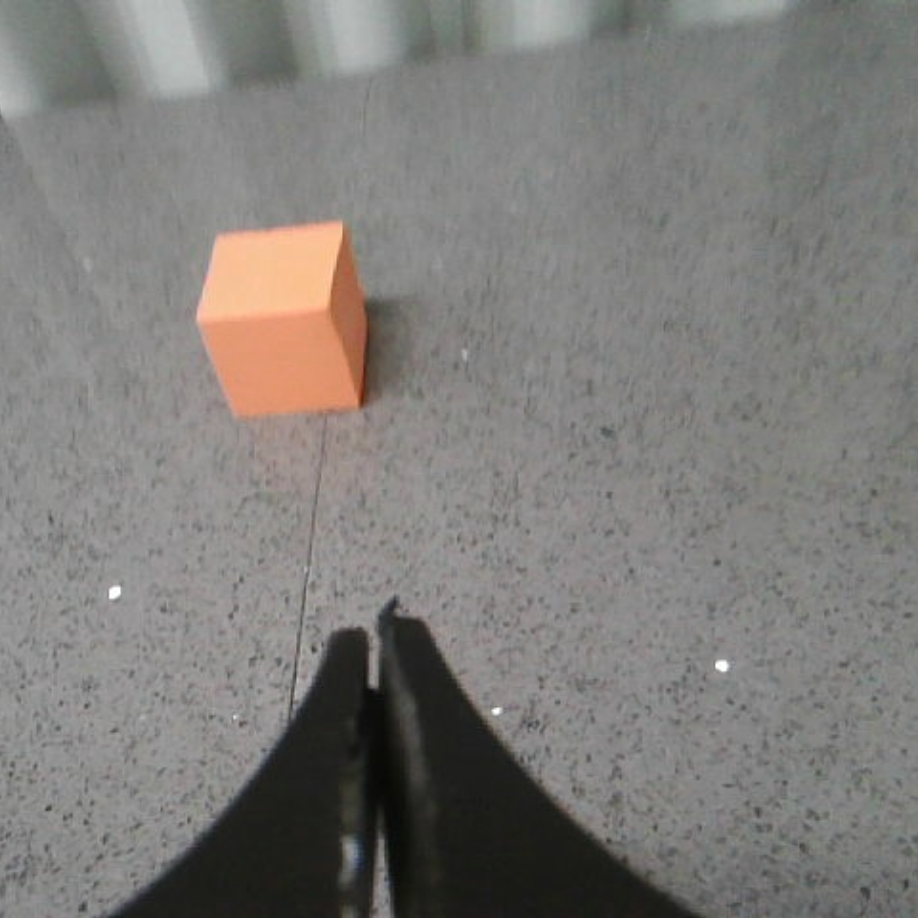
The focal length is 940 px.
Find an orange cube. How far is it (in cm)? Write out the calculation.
Pixel: (284, 318)
Edge pixels: (271, 227), (292, 413)
Apparent size = sqrt((292 - 271)^2 + (413 - 227)^2) = 187 px
True size ≈ 8.5 cm
Depth = focal length * true size / apparent size = 940 * 8.5 / 187 = 42.7 cm
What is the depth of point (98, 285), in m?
0.529
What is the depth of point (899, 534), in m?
0.344
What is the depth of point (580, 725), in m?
0.315
